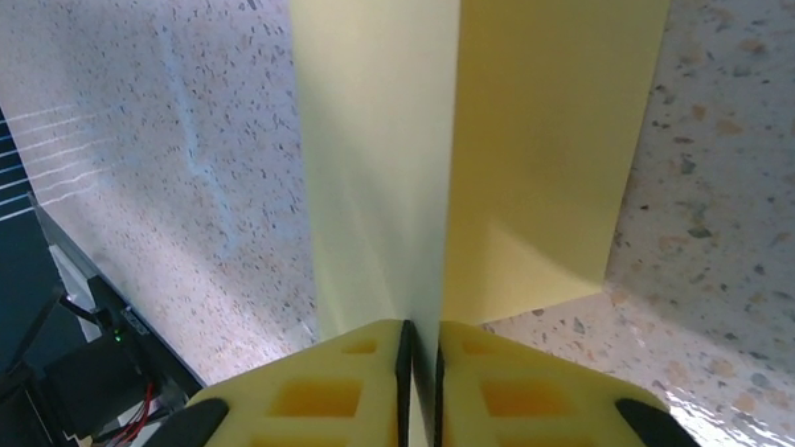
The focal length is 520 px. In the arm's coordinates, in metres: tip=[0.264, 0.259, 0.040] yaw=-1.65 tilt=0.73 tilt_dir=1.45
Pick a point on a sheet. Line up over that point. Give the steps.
Sheet: at (554, 53)
Spot straight below the gripper: (418, 344)
Gap right in the picture ≈ 0.013 m
Gap up in the picture ≈ 0.051 m
Picture right, in the arm's axes = (cos(yaw), sin(yaw)) = (cos(-1.65), sin(-1.65)) = (-0.079, -0.997)
Picture up, in the arm's axes = (-sin(yaw), cos(yaw)) = (0.997, -0.079)
Move = gap right * picture right + gap up * picture up = 0.013 * (-0.079, -0.997) + 0.051 * (0.997, -0.079) = (0.050, -0.017) m
Target = tip + move = (0.264, 0.259) + (0.050, -0.017) = (0.314, 0.242) m
Distance to move = sqrt(0.050^2 + (-0.017)^2) = 0.053 m
Lined up before moving (within 0.02 m)? 0.053 >= 0.02, so no
